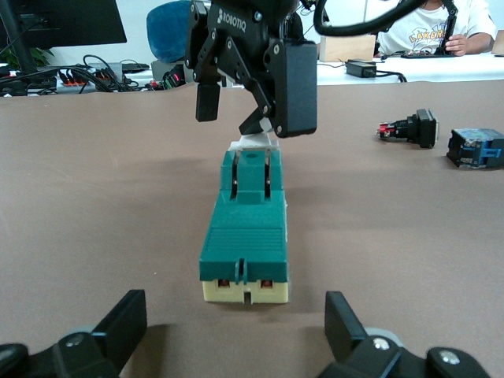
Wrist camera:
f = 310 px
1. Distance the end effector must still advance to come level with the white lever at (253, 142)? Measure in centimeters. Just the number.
8.1
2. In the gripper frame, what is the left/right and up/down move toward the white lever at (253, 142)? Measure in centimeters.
1.0 right; 9.4 up
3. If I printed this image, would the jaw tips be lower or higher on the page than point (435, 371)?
Higher.
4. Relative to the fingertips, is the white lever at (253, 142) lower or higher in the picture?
Higher.
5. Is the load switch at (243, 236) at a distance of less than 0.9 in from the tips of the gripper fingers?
No.
